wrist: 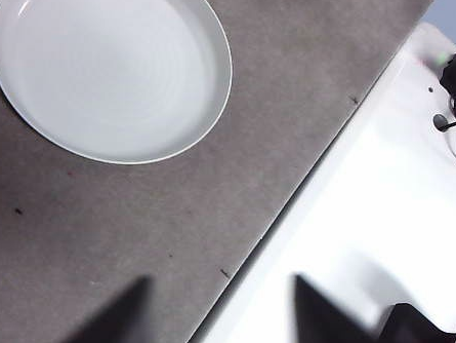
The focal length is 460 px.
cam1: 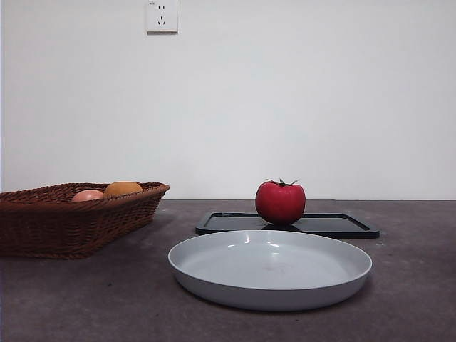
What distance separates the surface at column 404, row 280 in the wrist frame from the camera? 43 cm.
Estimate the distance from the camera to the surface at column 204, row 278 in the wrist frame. 36 cm.
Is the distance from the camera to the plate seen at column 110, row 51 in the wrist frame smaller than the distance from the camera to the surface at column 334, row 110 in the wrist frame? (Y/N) Y.
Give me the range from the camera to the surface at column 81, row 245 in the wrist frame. 33 cm.
